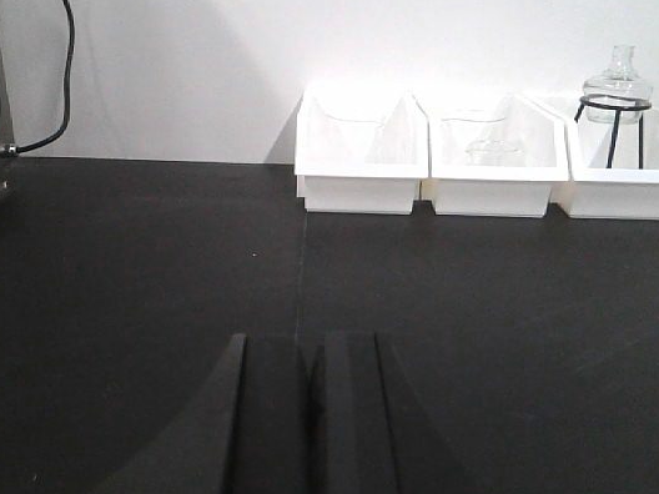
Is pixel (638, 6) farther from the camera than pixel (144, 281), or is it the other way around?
pixel (638, 6)
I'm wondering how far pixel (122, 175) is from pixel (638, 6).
73.8 centimeters
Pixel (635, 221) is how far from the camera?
74.2 centimeters
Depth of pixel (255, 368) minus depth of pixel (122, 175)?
-74.8 centimeters
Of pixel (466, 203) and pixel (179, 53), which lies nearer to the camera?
pixel (466, 203)
